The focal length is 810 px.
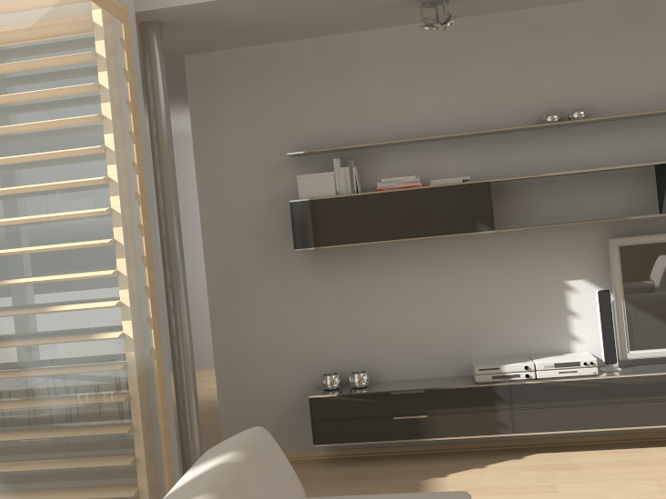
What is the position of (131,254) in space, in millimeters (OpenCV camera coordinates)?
(-957, 26, 3783)

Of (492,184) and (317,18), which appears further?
(492,184)

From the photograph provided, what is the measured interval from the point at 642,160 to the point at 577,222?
62 centimetres

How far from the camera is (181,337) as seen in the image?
14.4 feet

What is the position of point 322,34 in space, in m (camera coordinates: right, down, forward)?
(-0.07, -1.37, 5.09)

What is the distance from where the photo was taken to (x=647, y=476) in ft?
14.4

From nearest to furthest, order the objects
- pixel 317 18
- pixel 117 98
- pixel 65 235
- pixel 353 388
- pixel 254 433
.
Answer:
pixel 254 433, pixel 65 235, pixel 117 98, pixel 317 18, pixel 353 388

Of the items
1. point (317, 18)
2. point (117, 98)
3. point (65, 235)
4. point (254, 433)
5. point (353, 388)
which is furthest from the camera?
point (353, 388)

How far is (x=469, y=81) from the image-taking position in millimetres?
5080

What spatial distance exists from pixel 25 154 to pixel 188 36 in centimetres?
221

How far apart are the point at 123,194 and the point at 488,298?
2455mm

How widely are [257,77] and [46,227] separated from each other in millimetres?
2582

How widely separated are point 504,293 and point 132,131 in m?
2.52

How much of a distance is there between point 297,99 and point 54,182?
8.01 feet

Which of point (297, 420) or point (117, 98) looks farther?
point (297, 420)

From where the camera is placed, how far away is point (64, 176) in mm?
3102

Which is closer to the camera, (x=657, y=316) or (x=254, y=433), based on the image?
(x=254, y=433)

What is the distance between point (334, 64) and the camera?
16.9 ft

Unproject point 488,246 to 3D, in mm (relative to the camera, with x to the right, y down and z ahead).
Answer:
(965, -19, 5109)

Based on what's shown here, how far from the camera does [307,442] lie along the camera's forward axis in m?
5.27

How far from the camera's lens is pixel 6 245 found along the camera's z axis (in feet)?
8.56

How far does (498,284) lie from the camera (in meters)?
5.11

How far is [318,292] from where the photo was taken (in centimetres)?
522
